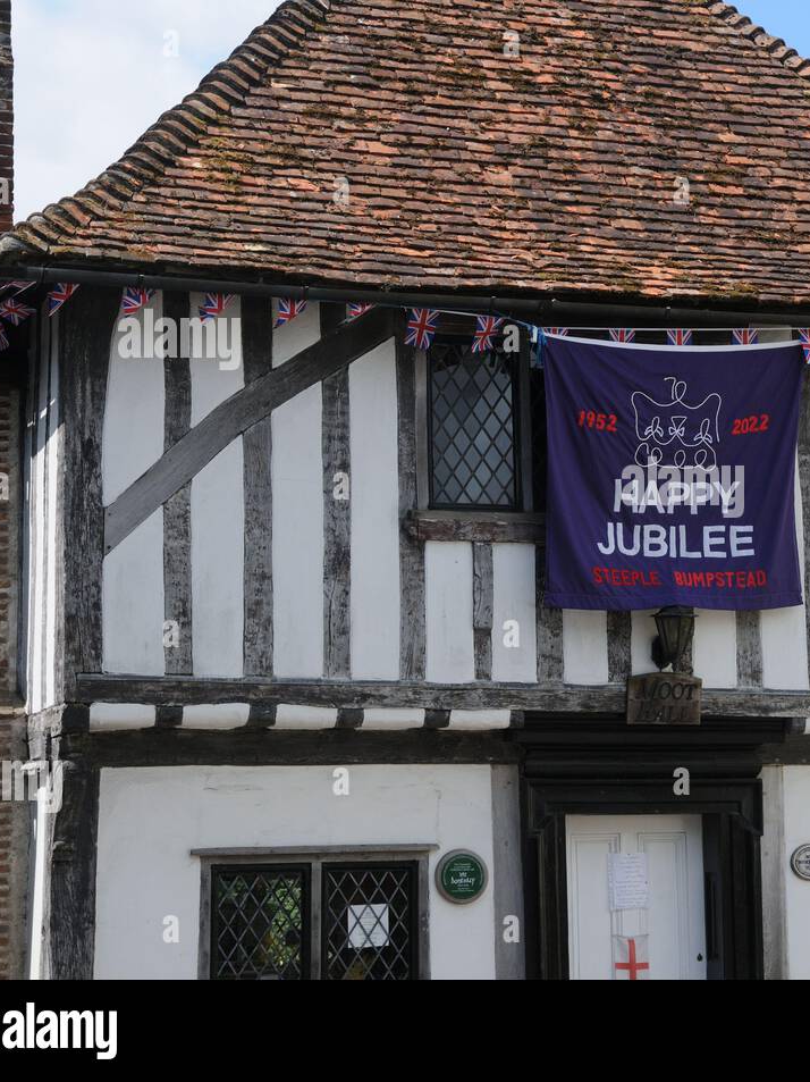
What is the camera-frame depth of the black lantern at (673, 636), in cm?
1091.4
